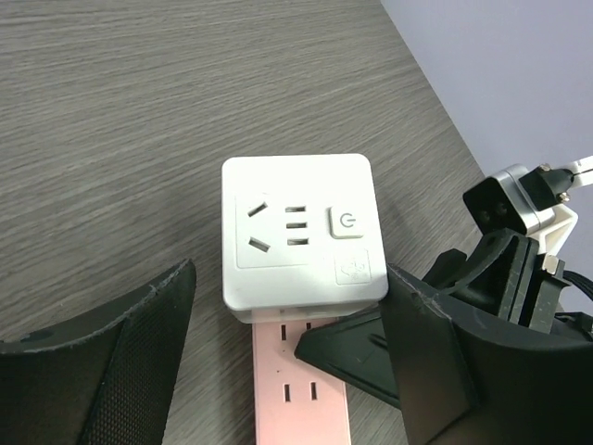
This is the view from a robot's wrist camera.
Query: Need the left-right offset of the white plug at (x=303, y=255) wrt the fingertips. Report lengths in millimeters. Leave out the unit. Positive means left.
Result: -5
Query: How far into the scene is the pink socket strip at (x=301, y=405), counting from the camera? Report lengths in millimeters. Leave out the unit.
Result: 173
Query: how much do we shift the wrist sideways to center the fingers on the pink socket strip at (x=301, y=405)
Report lengths in millimeters. Leave out the unit. Positive means left.
Result: -5
